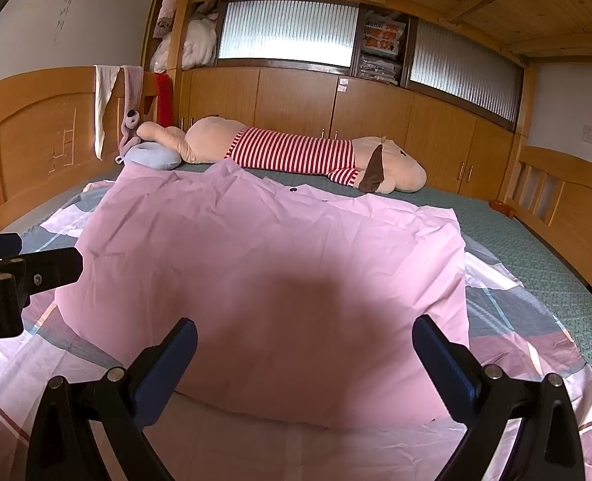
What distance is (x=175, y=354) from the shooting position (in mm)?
82

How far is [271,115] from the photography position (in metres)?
1.14

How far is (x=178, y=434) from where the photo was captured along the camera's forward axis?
0.16 meters

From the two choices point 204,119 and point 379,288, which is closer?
point 379,288

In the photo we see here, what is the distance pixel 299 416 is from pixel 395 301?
0.15 metres

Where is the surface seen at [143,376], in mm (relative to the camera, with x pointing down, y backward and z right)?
(42, -62, -48)

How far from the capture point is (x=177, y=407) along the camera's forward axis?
188 millimetres

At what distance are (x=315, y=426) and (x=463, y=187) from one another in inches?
54.99

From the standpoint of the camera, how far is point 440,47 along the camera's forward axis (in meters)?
0.88

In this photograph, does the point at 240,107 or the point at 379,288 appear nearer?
the point at 379,288

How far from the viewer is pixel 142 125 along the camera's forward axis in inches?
34.48

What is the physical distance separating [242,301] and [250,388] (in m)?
0.08

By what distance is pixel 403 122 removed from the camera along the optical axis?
108.1cm

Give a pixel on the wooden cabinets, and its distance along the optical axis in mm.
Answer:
(310, 106), 1107 mm

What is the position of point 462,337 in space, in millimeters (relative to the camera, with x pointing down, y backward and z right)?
(96, -204, 164)

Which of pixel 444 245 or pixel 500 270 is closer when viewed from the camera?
pixel 444 245

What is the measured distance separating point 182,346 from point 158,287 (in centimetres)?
15.7

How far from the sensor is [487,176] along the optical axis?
111.5cm
